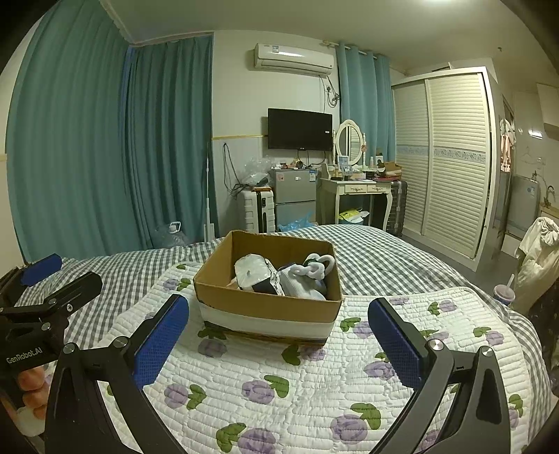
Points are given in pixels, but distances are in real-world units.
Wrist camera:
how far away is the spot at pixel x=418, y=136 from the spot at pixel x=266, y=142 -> 1.80 metres.
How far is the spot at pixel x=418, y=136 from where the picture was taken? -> 1.96 metres.
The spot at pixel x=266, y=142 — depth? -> 2.03 metres.
